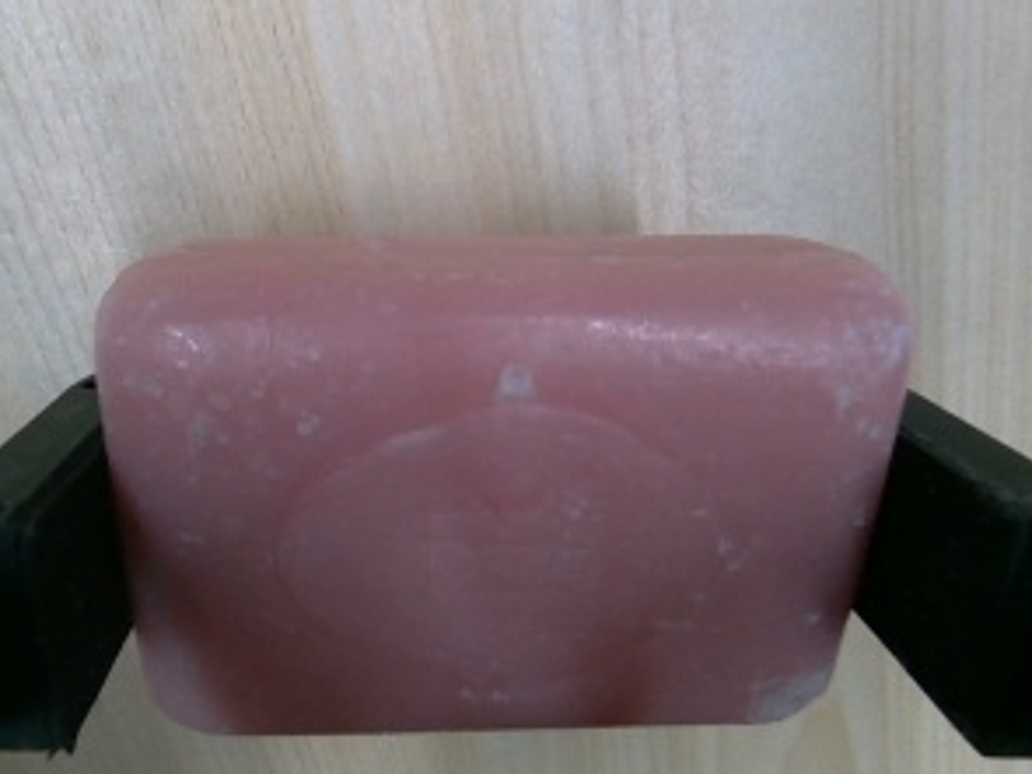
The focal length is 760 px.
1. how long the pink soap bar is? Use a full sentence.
Taking its longest dimension, the pink soap bar measures about 2.9 inches.
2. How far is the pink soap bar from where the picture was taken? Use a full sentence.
The range from the camera to the pink soap bar is 2.8 inches.
